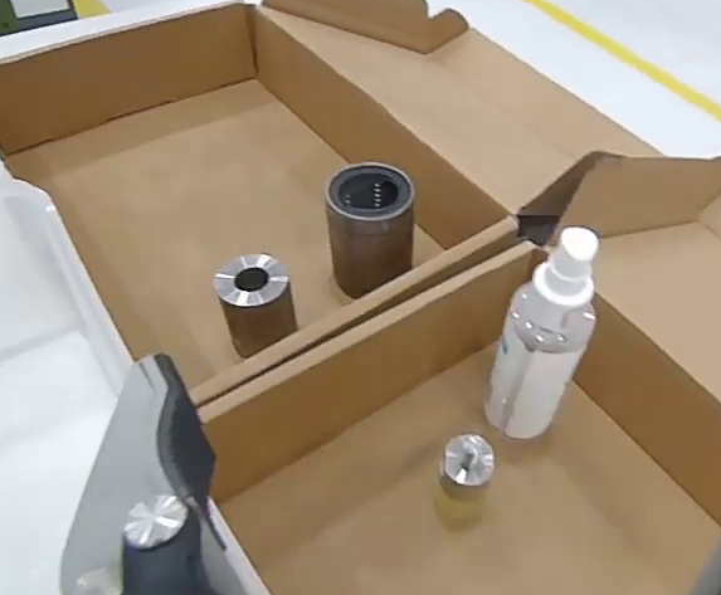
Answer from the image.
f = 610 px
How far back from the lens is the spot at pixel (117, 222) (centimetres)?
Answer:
45.2 cm
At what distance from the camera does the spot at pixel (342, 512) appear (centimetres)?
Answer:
30.9 cm
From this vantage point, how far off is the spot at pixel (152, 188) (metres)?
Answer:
0.474 m
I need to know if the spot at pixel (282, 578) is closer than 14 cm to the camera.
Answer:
No
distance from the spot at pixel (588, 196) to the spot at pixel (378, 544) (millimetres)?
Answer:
221 mm
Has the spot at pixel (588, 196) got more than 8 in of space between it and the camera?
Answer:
Yes
